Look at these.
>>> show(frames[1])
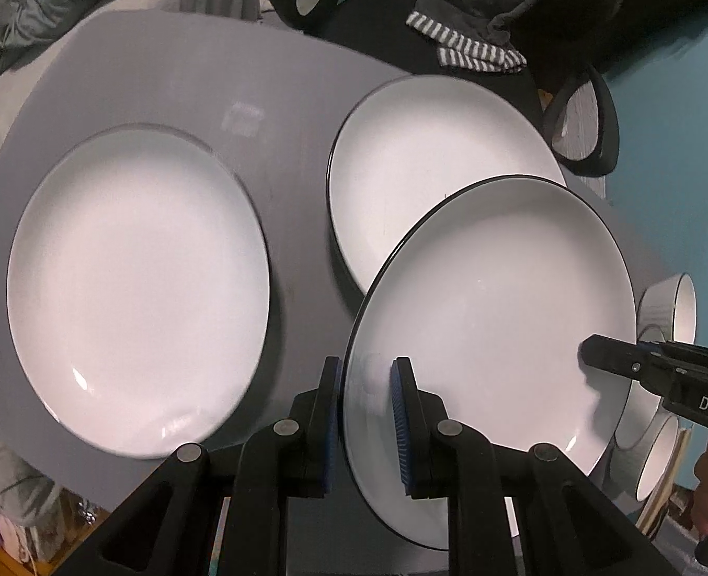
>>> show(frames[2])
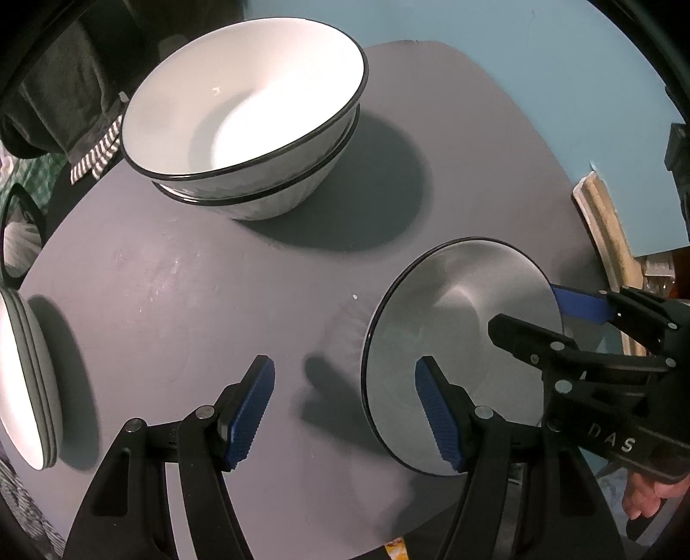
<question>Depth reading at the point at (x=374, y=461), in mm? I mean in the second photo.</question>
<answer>137 mm from the camera.</answer>
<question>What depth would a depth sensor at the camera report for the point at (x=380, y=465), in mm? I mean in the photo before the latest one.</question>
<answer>Approximately 103 mm.</answer>
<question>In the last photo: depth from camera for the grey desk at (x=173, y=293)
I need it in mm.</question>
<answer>Roughly 135 mm from the viewpoint.</answer>
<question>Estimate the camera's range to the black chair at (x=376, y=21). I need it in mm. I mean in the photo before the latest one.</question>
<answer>408 mm, roughly.</answer>
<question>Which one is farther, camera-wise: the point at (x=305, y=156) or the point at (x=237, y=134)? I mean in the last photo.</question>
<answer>I think the point at (x=237, y=134).</answer>
